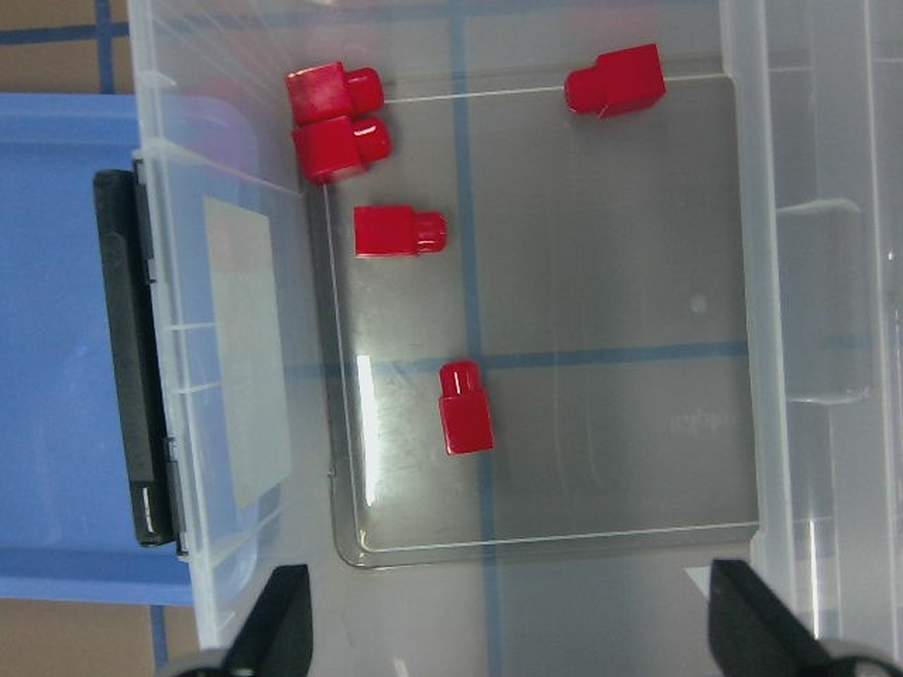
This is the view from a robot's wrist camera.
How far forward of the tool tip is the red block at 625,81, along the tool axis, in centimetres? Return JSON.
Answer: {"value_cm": 26.5}
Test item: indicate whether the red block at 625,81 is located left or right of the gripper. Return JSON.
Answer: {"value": "right"}
